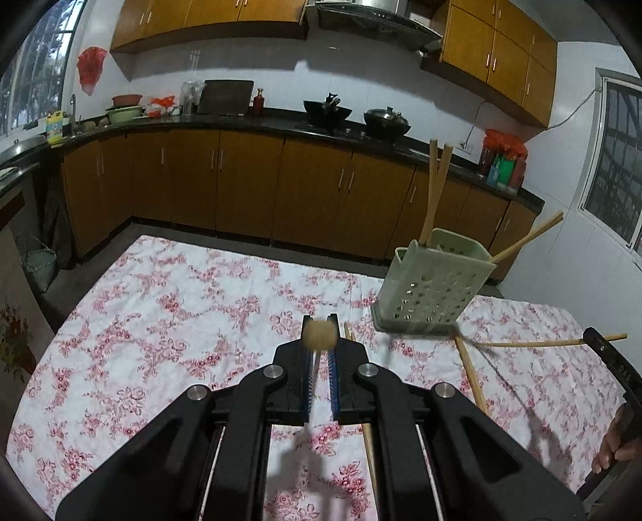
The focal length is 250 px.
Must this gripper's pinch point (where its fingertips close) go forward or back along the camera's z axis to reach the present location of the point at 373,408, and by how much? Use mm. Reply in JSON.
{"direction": "back", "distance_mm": 67}

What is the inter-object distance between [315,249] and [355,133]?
81.1 centimetres

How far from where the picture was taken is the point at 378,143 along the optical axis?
52.69 inches

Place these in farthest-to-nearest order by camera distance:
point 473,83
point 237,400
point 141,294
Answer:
point 473,83 → point 141,294 → point 237,400

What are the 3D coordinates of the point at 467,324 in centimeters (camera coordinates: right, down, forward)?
(26.5, 11.5, 38.0)

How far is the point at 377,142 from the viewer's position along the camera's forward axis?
1.352 metres

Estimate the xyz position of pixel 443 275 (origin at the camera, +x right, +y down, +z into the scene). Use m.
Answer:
(0.151, 0.018, 0.276)

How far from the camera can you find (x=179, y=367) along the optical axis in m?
0.221

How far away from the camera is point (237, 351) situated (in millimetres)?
262

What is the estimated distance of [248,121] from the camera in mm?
1306

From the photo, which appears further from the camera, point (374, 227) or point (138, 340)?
point (374, 227)

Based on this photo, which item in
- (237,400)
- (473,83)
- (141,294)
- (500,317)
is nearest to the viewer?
(237,400)

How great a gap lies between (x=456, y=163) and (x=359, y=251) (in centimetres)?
119.2

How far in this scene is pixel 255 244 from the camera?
1.618 meters

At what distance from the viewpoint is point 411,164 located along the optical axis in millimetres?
1287

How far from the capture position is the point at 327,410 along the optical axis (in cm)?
22.4

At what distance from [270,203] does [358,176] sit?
542 millimetres

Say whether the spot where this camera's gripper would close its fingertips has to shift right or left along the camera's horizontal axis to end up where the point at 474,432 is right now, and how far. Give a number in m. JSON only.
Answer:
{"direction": "right", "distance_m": 0.043}

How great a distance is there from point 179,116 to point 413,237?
1.933m

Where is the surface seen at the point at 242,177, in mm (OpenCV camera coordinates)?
(-454, -488, 1351)

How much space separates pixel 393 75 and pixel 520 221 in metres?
1.473

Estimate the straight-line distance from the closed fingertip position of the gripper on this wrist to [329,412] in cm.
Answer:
15.4

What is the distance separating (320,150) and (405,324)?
1170 millimetres

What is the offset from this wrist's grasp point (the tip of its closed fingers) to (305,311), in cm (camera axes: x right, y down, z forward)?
(-2.1, 3.7, 20.9)

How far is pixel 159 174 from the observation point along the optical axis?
1317mm

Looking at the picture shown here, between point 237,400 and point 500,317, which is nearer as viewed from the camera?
point 237,400

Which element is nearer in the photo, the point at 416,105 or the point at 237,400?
the point at 237,400
